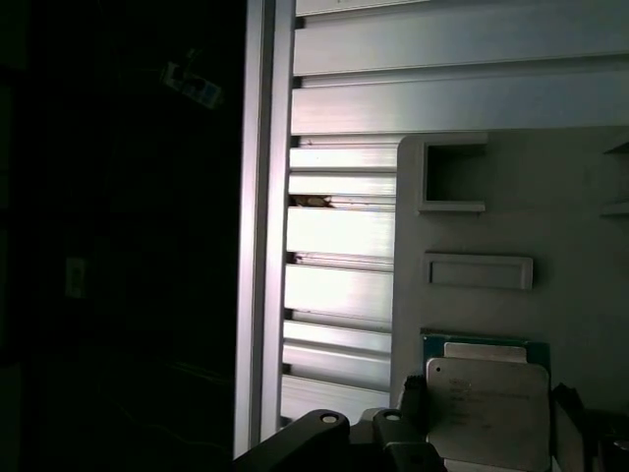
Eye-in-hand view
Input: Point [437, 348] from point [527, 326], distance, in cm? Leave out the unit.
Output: 4.7
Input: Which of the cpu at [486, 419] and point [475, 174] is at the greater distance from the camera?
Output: point [475, 174]
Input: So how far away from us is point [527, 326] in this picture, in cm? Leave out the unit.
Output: 17.8
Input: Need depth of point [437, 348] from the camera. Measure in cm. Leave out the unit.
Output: 16.6
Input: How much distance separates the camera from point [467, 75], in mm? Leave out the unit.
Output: 202
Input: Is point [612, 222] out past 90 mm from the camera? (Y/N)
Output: Y
